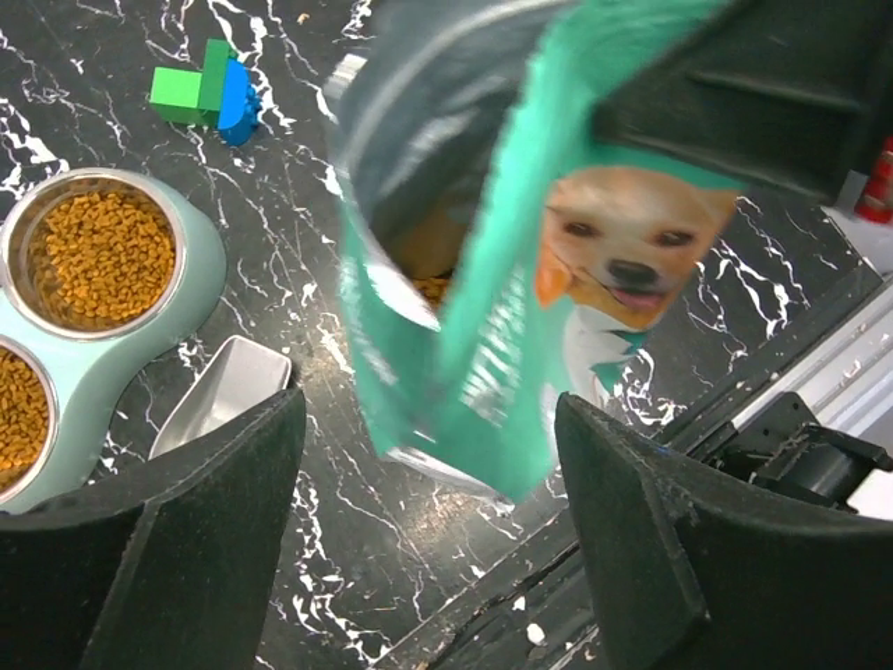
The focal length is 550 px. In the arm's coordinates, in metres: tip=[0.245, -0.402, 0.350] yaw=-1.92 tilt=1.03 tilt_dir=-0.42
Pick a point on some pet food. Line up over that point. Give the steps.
Pet food: pixel (105, 251)
Where the gripper would land: (382, 417)
Error right in the picture ≈ -0.223 m
Error up in the picture ≈ 0.125 m
Picture right, in the arm's axes = (cos(yaw), sin(yaw)) = (cos(-1.92), sin(-1.92)) = (-0.342, -0.940)
Picture up, in the arm's axes = (-sin(yaw), cos(yaw)) = (0.940, -0.342)
Move = error right · picture right + error up · picture up = -0.223 · (-0.342, -0.940) + 0.125 · (0.940, -0.342) = (0.194, 0.167) m
New position = tip + move = (0.245, -0.402) + (0.194, 0.167) = (0.439, -0.235) m
Distance to move = √(0.194² + 0.167²) = 0.256 m
Lined up to begin with (within 0.02 m)? 0.256 ≥ 0.02, so no
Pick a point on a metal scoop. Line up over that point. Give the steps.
Metal scoop: pixel (223, 398)
Where the gripper would land: (382, 417)
Error right in the picture ≈ -0.130 m
Error up in the picture ≈ 0.013 m
Picture right, in the arm's axes = (cos(yaw), sin(yaw)) = (cos(-1.92), sin(-1.92)) = (-0.342, -0.940)
Picture up, in the arm's axes = (-sin(yaw), cos(yaw)) = (0.940, -0.342)
Move = error right · picture right + error up · picture up = -0.130 · (-0.342, -0.940) + 0.013 · (0.940, -0.342) = (0.057, 0.118) m
New position = tip + move = (0.245, -0.402) + (0.057, 0.118) = (0.302, -0.284) m
Distance to move = √(0.057² + 0.118²) = 0.131 m
Lined up to begin with (within 0.02 m)? 0.131 ≥ 0.02, so no
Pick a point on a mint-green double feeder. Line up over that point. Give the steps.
Mint-green double feeder: pixel (209, 286)
Where the gripper would land: (382, 417)
Error right in the picture ≈ -0.147 m
Error up in the picture ≈ 0.105 m
Picture right, in the arm's axes = (cos(yaw), sin(yaw)) = (cos(-1.92), sin(-1.92)) = (-0.342, -0.940)
Picture up, in the arm's axes = (-sin(yaw), cos(yaw)) = (0.940, -0.342)
Move = error right · picture right + error up · picture up = -0.147 · (-0.342, -0.940) + 0.105 · (0.940, -0.342) = (0.149, 0.102) m
New position = tip + move = (0.245, -0.402) + (0.149, 0.102) = (0.394, -0.300) m
Distance to move = √(0.149² + 0.102²) = 0.181 m
Lined up to begin with (within 0.02 m)? 0.181 ≥ 0.02, so no
